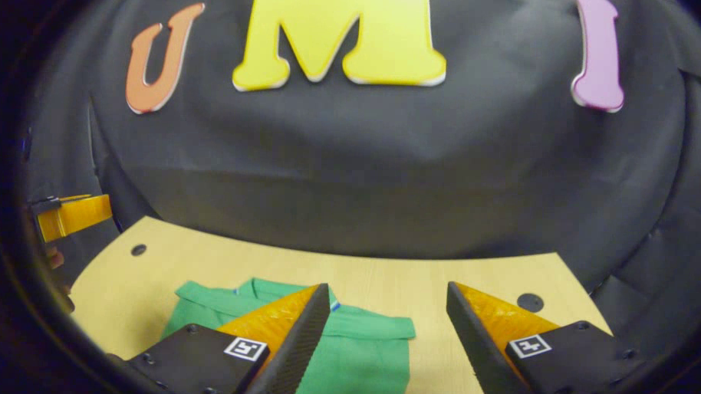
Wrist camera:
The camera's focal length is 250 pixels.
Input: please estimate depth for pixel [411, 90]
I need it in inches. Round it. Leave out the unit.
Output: 12
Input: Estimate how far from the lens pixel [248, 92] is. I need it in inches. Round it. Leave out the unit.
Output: 14
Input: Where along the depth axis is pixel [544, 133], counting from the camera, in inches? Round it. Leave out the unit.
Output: 11
